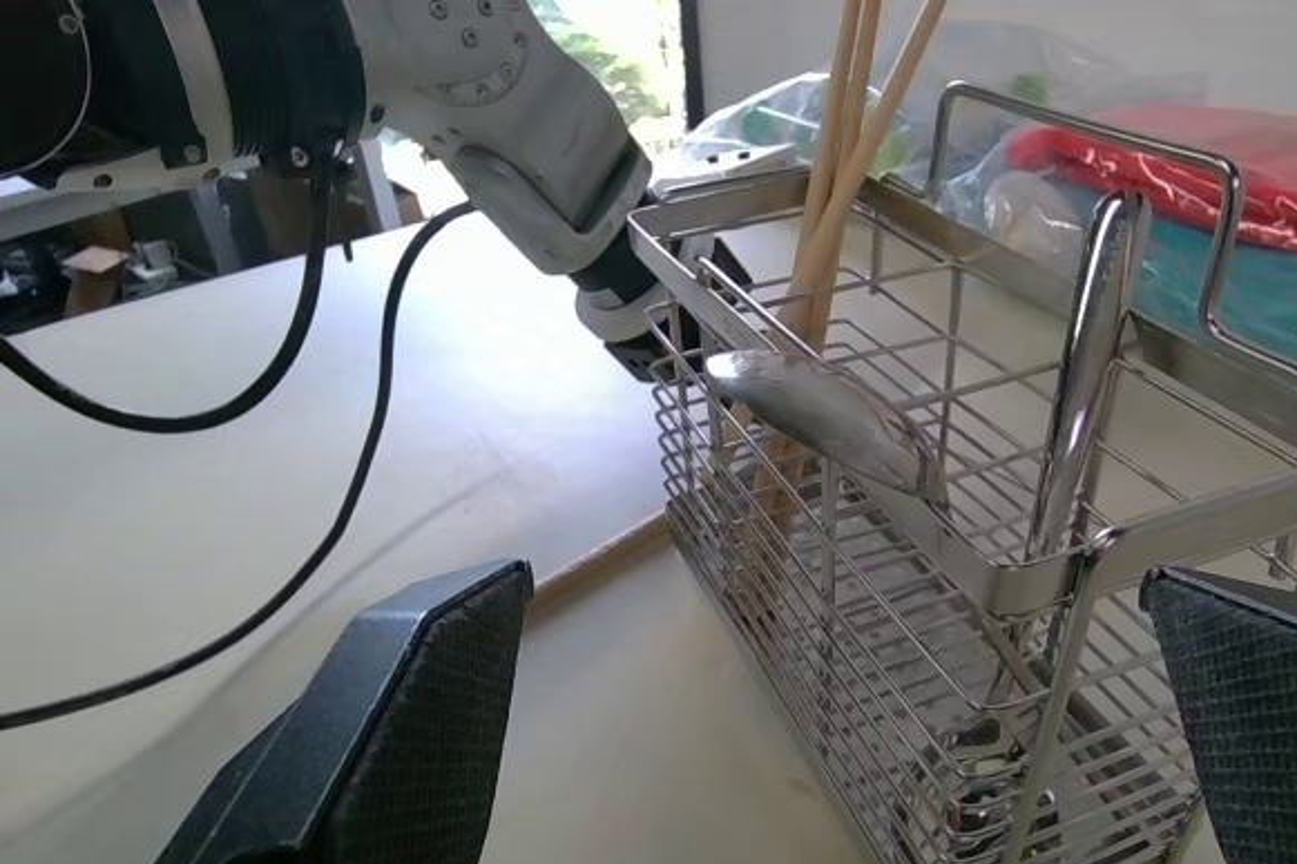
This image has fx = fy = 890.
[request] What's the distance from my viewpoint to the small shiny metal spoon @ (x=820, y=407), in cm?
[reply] Approximately 16.5cm.
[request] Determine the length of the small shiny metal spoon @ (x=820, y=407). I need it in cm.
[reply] It comes to about 4.8cm.
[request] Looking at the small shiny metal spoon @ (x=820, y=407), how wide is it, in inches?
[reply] About 0.6in, judging by the image.
